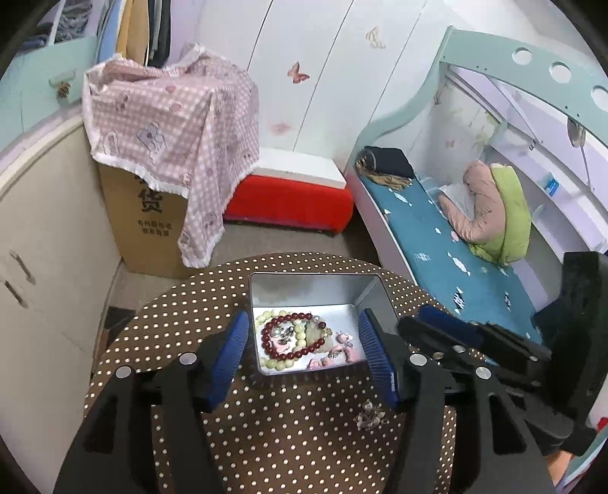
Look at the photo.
Prompt: From the camera's point of view, which is nearer: the pink checked cloth at pixel (x=171, y=129) or the round table at pixel (x=182, y=315)?
Response: The round table

Prompt: Which is nearest the camera out of the cardboard box at pixel (x=148, y=224) and the bed at pixel (x=429, y=251)?
Response: The cardboard box

Prompt: How far is the red bench at pixel (x=289, y=203) from me, looking through this camera? (in inches)
Response: 49.6 inches

Prompt: How much deeper does the surface at (x=406, y=246) sit in the image than the small silvery brooch at pixel (x=371, y=416)? (in inches)
Response: 30.3 inches

Prompt: Need to know the nearer one: the surface at (x=160, y=205) or the open metal tin at pixel (x=315, y=289).
Response: The open metal tin at pixel (x=315, y=289)

Prompt: For the log: distance between the pink checked cloth at pixel (x=171, y=129) and the bed at pixel (x=429, y=251)? (in inches)
Response: 44.0 inches

